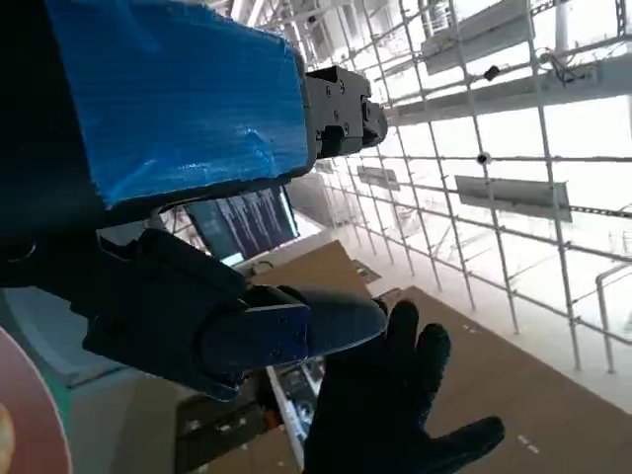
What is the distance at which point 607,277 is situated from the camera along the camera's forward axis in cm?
239.6

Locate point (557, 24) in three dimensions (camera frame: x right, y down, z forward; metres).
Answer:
(1.306, -1.159, 2.065)

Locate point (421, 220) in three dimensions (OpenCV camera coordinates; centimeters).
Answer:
(108.9, -19.1, 397.3)

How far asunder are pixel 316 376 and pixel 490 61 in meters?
2.689

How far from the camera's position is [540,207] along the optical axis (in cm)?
266.8

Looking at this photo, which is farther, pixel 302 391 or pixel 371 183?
pixel 371 183

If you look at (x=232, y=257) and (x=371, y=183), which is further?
(x=371, y=183)

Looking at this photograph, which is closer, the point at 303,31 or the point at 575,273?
the point at 575,273

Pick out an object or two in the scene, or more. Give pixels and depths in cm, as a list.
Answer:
- bowl [22,420]: 26.9 cm

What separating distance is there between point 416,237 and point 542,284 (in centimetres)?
149.5

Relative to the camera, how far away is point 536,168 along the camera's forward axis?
257.3 centimetres

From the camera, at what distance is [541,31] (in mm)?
2153

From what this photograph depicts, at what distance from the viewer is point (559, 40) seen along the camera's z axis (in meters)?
2.087

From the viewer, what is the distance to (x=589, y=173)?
2275 mm

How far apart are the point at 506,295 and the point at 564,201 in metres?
1.064

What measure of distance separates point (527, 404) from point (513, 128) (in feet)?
5.691

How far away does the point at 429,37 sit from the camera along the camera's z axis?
2.930m

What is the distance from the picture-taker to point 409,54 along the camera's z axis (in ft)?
10.580
